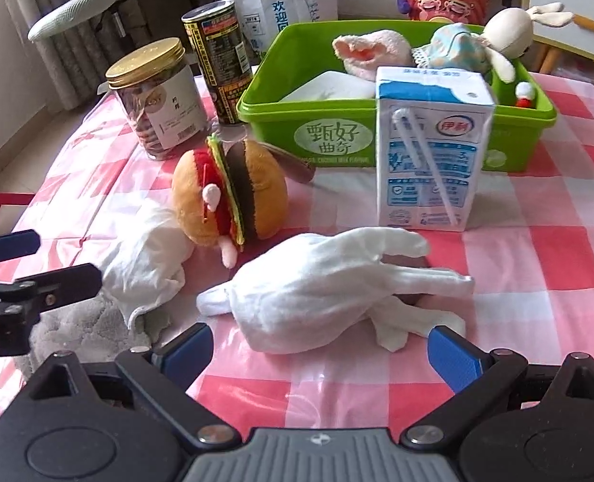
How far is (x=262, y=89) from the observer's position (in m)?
0.295

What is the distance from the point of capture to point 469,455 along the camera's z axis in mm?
46

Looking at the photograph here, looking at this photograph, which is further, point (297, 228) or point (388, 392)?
point (297, 228)

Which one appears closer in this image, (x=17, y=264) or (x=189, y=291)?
(x=189, y=291)

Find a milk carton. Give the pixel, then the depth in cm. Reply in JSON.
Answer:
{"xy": [432, 154], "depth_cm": 18.8}

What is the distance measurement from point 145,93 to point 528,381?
346mm

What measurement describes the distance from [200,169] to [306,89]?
16.3cm

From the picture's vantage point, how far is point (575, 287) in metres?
0.184

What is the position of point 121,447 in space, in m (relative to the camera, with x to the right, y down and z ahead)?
(-0.031, 0.035, 0.048)

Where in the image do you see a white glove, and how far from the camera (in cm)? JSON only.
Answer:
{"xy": [327, 288], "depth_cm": 16.6}

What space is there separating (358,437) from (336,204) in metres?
0.219

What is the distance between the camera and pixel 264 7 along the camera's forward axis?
901mm

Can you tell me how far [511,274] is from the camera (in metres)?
0.202

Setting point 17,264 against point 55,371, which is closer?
point 55,371

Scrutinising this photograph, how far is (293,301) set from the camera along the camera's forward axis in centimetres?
17.1

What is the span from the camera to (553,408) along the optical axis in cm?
5.2

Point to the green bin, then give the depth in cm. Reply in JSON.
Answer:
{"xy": [269, 106], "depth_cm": 24.8}

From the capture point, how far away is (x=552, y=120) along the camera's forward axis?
203mm

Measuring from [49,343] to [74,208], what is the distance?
19.3cm

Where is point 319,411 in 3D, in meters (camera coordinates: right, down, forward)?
(0.011, 0.091, 0.175)
